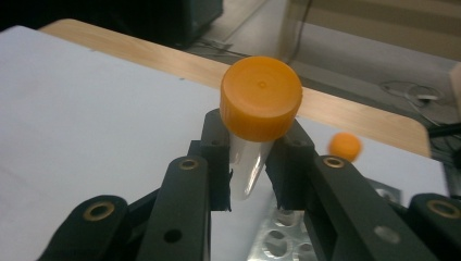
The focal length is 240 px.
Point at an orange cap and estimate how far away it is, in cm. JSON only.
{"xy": [261, 89], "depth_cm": 6.5}
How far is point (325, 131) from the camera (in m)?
0.34
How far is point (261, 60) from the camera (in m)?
0.07
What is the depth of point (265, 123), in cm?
6.5
